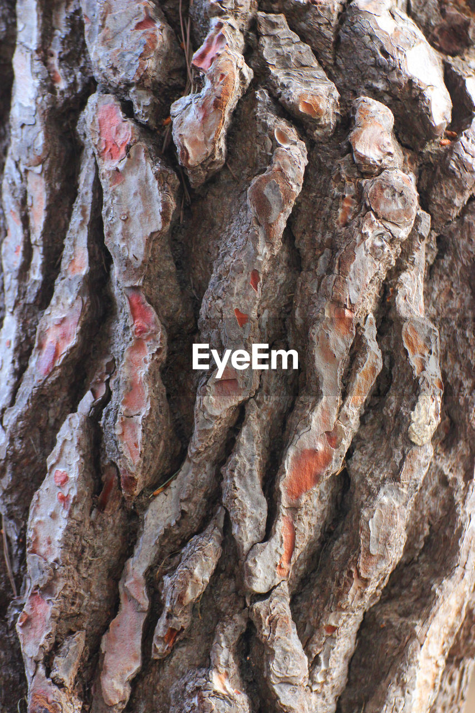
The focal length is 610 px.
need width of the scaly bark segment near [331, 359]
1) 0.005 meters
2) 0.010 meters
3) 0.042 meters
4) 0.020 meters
3)
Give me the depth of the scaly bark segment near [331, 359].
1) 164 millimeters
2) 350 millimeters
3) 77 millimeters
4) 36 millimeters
2)
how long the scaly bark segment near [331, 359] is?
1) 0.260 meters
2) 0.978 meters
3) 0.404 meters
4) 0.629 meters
1)
